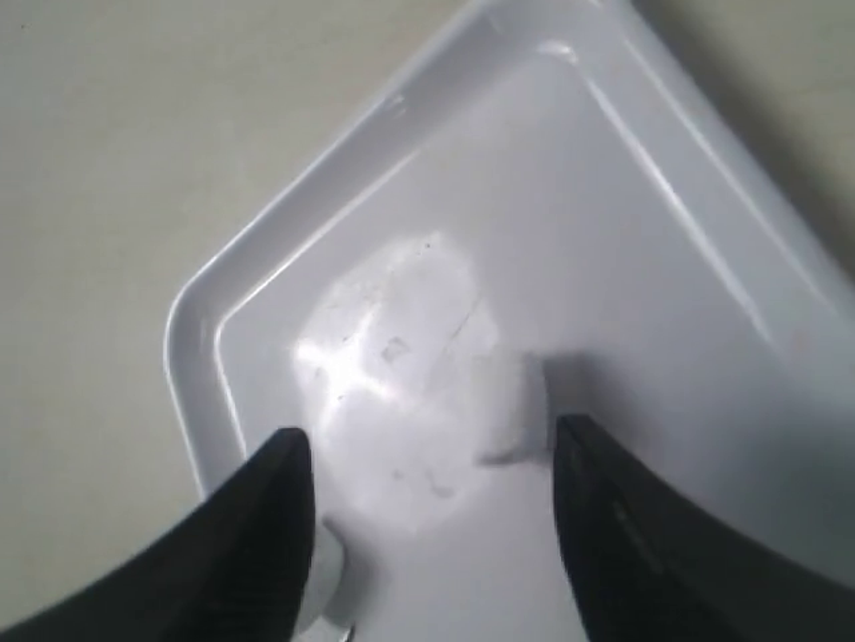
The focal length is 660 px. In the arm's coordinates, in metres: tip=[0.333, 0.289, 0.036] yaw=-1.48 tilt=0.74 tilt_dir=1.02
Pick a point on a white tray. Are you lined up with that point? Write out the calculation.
White tray: at (541, 194)
Where the gripper would land, going straight down: (545, 445)
Gap right in the image ≈ -0.002 m
Gap up in the image ≈ 0.062 m
Image right, in the arm's axes = (cos(yaw), sin(yaw)) = (cos(-1.48), sin(-1.48)) = (0.091, -0.996)
Image up, in the arm's axes = (-sin(yaw), cos(yaw)) = (0.996, 0.091)
Move = gap right × image right + gap up × image up = -0.002 × (0.091, -0.996) + 0.062 × (0.996, 0.091) = (0.062, 0.008) m
Goal = tip + move = (0.333, 0.289) + (0.062, 0.008) = (0.395, 0.297) m
Distance to move = √(0.062² + 0.008²) = 0.063 m
Lined up (within 0.02 m)? 0.063 ≥ 0.02, so no
